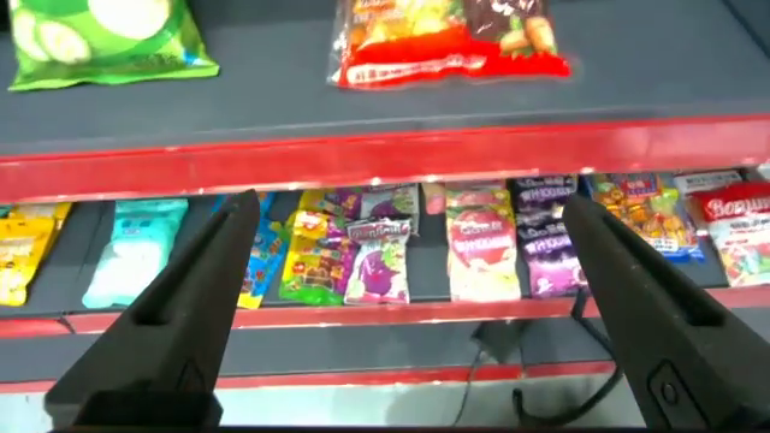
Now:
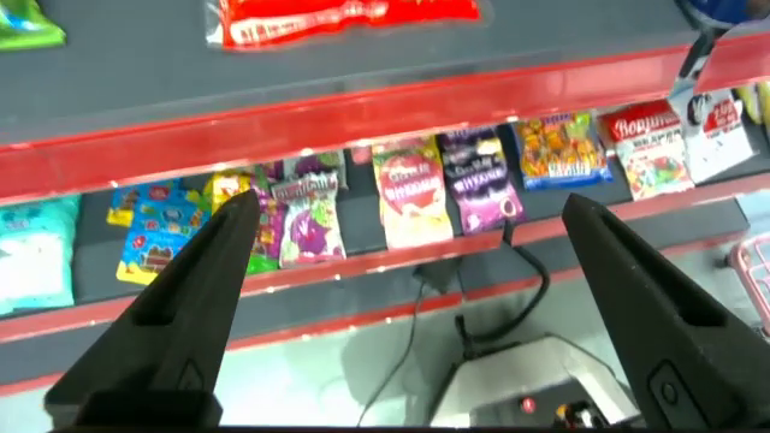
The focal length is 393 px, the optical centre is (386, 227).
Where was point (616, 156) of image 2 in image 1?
[709, 237]
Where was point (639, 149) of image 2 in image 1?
[738, 232]
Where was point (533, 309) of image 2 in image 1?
[601, 400]
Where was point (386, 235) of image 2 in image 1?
[451, 286]
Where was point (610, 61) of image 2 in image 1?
[705, 122]
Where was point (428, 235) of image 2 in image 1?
[495, 292]
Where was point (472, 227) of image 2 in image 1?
[541, 290]
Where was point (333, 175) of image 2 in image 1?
[407, 221]
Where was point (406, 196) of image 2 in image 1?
[475, 250]
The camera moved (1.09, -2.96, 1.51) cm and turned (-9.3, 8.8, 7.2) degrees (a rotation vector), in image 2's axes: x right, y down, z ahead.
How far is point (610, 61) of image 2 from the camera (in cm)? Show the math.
Match in image 1: (705, 122)
Lens distortion: small
Without the rotation = (705, 122) rotated by (9.3, -8.8, -7.2) degrees = (613, 30)
Parallax in y = 30 − 61 = -31 px
Pixels from centre = 30 − 227 = -197 px
Depth = (focal length × move down − pixels from centre × move ahead) / parallax = (393 × (-2.96) − (-197) × 1.51) / (-31) = (-1163.28 − (-297.47)) / (-31) = -865.81 / (-31) = 27.9 cm
